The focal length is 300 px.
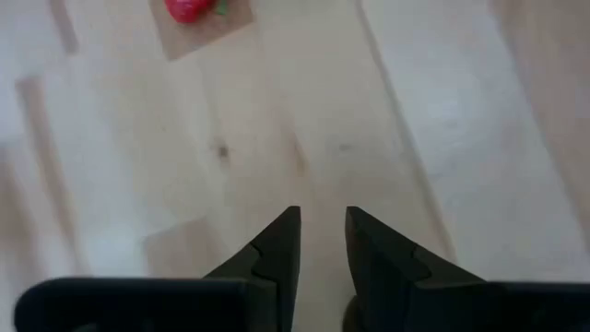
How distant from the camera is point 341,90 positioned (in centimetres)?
12.2

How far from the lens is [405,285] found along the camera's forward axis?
0.061 m

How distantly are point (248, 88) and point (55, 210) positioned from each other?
0.117 m

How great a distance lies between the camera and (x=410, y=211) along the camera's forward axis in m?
0.117

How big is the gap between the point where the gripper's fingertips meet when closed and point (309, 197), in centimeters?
1.7

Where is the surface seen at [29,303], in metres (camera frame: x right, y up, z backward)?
(-0.032, -0.016, -0.036)

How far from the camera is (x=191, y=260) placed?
0.444ft

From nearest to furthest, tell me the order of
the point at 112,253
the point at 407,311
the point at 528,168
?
the point at 407,311, the point at 528,168, the point at 112,253

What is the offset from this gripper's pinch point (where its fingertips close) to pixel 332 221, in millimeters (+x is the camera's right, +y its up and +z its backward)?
(5, -4, -14)

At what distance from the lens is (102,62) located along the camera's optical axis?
145 millimetres

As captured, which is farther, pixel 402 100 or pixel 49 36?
pixel 49 36

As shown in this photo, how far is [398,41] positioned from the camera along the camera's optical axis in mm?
118

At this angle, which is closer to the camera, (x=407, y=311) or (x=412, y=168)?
(x=407, y=311)

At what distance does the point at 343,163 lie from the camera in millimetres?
122

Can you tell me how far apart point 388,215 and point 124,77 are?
0.446 ft

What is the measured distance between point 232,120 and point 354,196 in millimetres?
62

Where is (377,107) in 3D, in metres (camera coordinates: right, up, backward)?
(0.033, 0.024, -0.119)

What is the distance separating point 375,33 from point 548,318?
4.33 inches

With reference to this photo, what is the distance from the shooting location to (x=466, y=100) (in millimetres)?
113

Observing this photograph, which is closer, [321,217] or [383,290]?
[383,290]

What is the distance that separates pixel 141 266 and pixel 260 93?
98 mm

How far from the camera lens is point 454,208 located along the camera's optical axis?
4.47 inches

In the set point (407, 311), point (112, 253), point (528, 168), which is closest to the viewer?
point (407, 311)

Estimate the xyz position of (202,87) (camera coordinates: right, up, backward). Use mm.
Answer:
(-42, 36, -135)

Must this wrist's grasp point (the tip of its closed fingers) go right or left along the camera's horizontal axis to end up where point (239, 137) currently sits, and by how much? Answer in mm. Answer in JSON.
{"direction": "left", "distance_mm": 35}

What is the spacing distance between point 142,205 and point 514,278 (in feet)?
0.517

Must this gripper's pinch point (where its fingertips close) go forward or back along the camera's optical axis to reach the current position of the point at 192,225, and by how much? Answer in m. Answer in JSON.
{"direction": "forward", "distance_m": 0.026}
